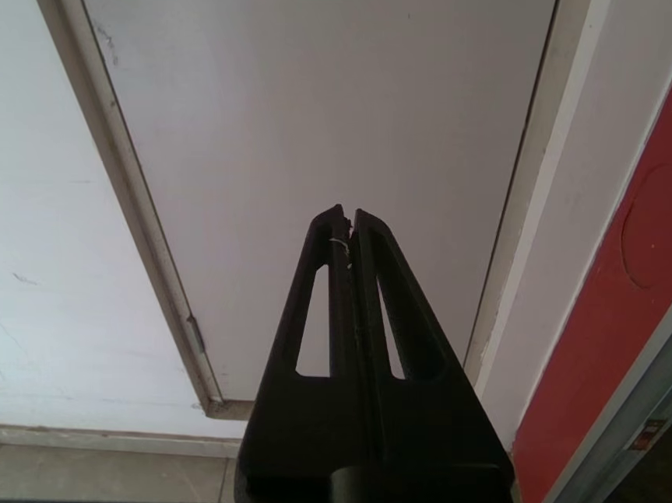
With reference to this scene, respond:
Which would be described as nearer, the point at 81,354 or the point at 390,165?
the point at 390,165

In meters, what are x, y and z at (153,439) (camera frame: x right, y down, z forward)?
(-0.440, 0.452, 1.197)

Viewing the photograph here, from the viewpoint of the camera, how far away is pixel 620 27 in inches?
20.16

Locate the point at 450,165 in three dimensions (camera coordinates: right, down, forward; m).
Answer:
(0.148, -0.113, 0.667)

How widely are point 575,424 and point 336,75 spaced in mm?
616

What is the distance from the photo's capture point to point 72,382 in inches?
41.57

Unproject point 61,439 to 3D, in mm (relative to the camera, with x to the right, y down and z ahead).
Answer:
(-685, 471, 1227)

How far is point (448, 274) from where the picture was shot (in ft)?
2.653

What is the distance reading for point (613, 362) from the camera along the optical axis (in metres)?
0.660

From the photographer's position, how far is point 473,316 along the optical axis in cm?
87.8

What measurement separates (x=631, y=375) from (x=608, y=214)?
0.656 feet

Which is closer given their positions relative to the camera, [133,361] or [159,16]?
[159,16]

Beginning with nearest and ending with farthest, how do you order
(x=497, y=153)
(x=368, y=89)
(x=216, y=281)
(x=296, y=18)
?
(x=296, y=18) < (x=368, y=89) < (x=497, y=153) < (x=216, y=281)

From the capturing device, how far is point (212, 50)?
0.572m

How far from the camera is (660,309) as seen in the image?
561 millimetres

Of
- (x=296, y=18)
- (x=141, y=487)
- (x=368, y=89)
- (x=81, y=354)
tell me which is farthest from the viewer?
(x=141, y=487)

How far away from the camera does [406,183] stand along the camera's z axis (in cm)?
69.0

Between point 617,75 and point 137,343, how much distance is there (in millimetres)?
854

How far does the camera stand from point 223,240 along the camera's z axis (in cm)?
77.9

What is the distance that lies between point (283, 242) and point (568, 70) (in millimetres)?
434

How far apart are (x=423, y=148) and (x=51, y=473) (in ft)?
3.953

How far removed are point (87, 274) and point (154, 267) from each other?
11.0 cm

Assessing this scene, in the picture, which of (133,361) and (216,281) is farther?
(133,361)
